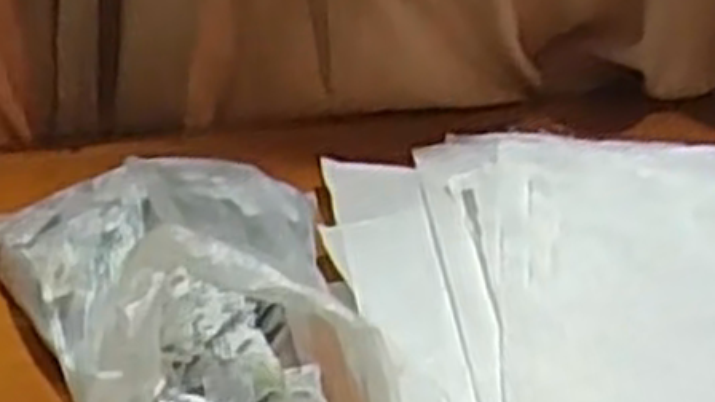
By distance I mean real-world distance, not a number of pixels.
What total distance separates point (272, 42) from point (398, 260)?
18.2 cm

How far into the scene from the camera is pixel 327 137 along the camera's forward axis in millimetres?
884

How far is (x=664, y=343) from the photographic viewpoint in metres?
0.74

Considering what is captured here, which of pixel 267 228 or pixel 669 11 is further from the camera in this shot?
pixel 669 11

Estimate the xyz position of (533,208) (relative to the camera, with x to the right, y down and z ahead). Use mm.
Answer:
(111, 5, 811)

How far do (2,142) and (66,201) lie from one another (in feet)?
0.44

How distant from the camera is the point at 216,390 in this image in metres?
0.67

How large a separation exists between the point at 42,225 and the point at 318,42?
9.36 inches

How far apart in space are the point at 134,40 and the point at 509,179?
0.866ft

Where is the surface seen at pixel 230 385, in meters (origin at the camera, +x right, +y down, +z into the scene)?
(-0.069, 0.101, 0.671)

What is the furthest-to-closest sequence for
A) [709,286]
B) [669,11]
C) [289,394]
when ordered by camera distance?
[669,11] → [709,286] → [289,394]

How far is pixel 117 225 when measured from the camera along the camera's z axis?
0.70 m

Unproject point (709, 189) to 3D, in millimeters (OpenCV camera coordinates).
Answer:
(229, -7, 847)

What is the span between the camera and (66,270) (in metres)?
0.69

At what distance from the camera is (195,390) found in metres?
0.66

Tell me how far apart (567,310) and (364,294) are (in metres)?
0.12

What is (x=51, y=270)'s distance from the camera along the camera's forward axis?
2.274ft

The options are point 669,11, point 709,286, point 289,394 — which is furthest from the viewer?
point 669,11

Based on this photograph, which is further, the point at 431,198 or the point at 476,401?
the point at 431,198

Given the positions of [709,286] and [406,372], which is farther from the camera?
[709,286]

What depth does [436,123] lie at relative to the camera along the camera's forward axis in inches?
35.63

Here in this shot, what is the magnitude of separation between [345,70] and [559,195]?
16.8 centimetres

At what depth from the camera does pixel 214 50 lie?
85.5 centimetres
